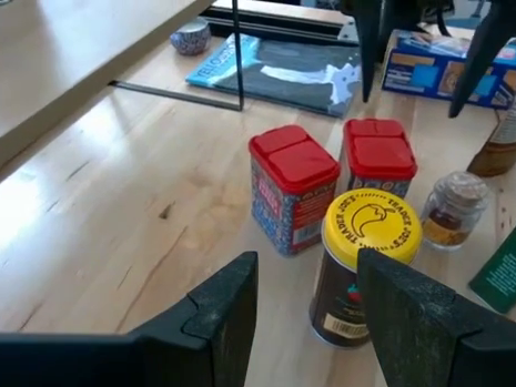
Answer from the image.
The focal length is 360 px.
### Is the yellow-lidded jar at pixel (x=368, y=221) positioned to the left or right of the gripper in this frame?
right

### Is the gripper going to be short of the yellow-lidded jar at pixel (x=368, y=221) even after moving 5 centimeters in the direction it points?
yes

